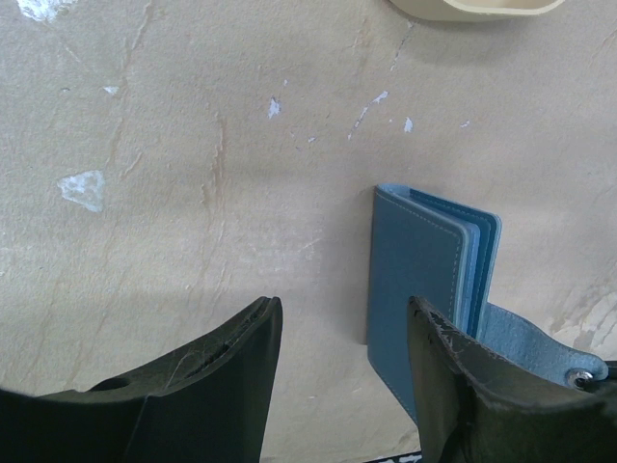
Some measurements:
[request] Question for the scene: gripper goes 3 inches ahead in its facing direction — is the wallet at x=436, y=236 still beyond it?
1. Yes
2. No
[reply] 2.
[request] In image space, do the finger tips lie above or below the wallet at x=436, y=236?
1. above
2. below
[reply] 2.
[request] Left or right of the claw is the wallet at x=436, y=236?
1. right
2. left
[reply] 1.
